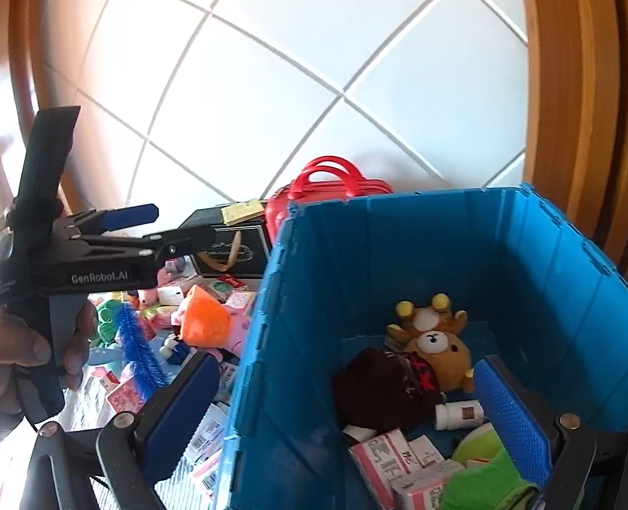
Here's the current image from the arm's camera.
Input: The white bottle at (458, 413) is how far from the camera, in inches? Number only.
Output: 14.8
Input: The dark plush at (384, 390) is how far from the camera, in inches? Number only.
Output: 16.1
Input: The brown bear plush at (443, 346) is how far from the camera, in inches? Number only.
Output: 17.5
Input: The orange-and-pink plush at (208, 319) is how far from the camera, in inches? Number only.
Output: 22.4
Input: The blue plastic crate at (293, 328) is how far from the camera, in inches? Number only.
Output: 12.7
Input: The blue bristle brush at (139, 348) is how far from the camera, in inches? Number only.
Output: 20.5
